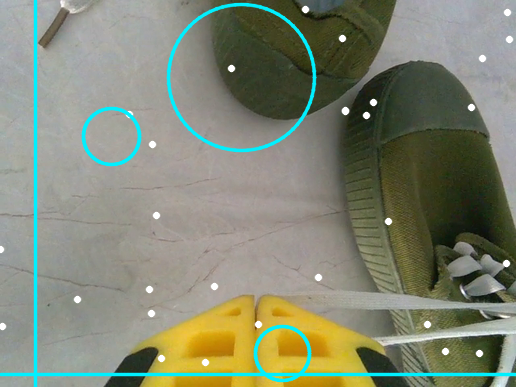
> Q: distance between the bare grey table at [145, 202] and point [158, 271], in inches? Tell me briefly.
Somewhere around 1.2 inches.
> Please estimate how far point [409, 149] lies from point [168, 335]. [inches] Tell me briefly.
approx 5.4 inches
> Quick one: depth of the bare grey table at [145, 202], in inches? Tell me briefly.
The depth is 5.3 inches.
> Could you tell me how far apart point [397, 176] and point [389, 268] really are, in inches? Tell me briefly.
Around 1.8 inches.
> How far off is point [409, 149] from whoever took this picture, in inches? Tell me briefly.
I'd say 6.0 inches.
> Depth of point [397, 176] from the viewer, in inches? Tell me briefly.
I'd estimate 6.0 inches.
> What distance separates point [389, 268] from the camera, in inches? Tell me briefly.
Depth: 6.0 inches.
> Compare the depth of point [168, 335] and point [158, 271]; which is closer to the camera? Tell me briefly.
Point [168, 335] sits closer.
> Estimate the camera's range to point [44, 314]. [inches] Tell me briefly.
Its depth is about 4.6 inches.
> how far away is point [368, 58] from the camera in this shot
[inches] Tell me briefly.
It's 4.4 inches away.
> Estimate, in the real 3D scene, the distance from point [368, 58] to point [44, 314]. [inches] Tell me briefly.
They're about 6.0 inches apart.
